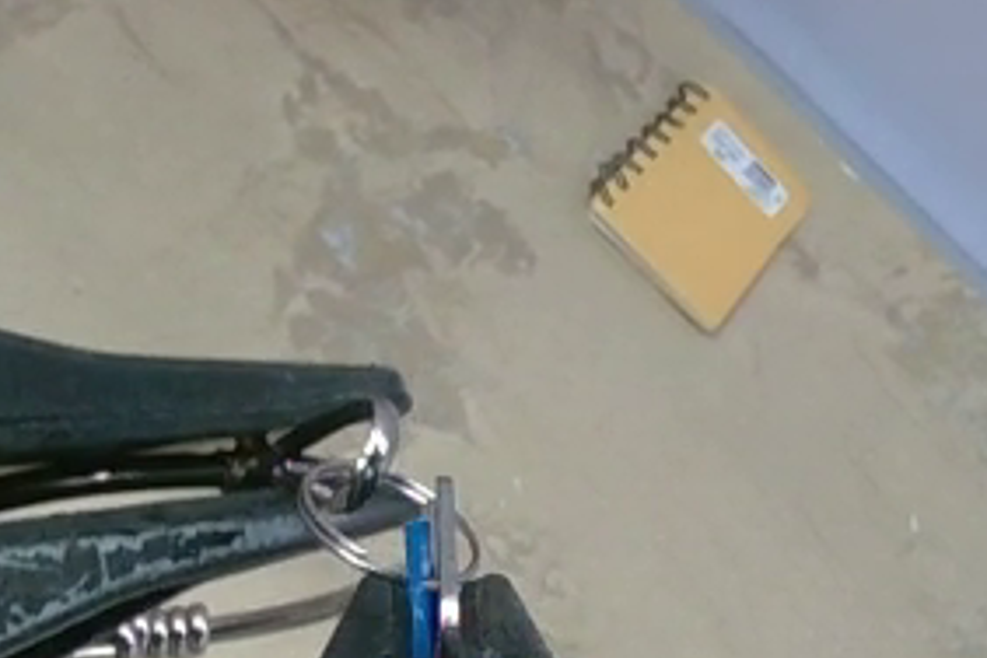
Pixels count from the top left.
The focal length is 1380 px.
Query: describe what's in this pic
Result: A small spiral-bound notebook with a yellow-orange cover lies on a worn beige surface, with a dark gripper holding keys or flat metal pieces on a ring in the foreground.
Query: teleop here, will the tan notebook seen at (694, 204) fit between the pads at 0.07 metres open? Write 1 for yes and 0 for no.
Result: 0
Query: distance camera the tan notebook seen at (694, 204)
Result: 0.632 metres
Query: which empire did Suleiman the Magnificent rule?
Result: The Ottoman Empire
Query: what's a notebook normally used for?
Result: It's used for writing down notes or sketches.
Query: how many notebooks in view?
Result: Just one
